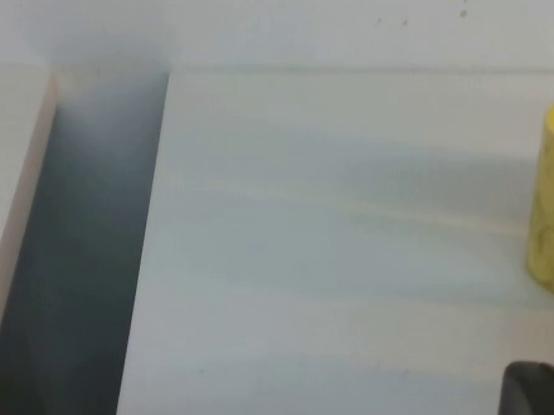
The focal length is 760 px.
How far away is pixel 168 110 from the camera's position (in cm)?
53.9

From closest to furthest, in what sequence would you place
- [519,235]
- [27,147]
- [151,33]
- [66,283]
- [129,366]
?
[129,366], [519,235], [27,147], [151,33], [66,283]

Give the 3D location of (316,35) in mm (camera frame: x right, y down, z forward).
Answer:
(30, -132, 588)

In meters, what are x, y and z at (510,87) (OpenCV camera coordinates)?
(0.177, -0.091, 0.585)

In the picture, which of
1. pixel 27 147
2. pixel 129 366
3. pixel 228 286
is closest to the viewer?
pixel 129 366

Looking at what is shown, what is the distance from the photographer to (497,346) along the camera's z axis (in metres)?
0.35

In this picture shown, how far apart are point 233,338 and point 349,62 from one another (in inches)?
12.44

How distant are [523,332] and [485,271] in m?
0.05

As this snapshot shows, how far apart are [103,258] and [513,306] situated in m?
0.44

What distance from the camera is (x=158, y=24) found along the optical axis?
579 millimetres

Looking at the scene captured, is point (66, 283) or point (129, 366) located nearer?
point (129, 366)

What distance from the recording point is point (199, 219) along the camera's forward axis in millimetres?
429

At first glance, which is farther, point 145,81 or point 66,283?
point 66,283

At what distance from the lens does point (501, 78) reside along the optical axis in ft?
1.96

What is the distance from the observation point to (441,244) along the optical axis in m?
0.41

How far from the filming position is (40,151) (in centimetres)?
52.2

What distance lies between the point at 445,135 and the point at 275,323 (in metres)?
0.22

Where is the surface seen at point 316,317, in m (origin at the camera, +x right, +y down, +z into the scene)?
(0.019, 0.053, 0.363)

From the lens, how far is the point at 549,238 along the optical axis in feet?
1.20

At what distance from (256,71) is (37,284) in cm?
31.2

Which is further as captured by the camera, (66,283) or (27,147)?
(66,283)

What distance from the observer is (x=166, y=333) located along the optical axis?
0.35 metres

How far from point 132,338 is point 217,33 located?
30.6 centimetres
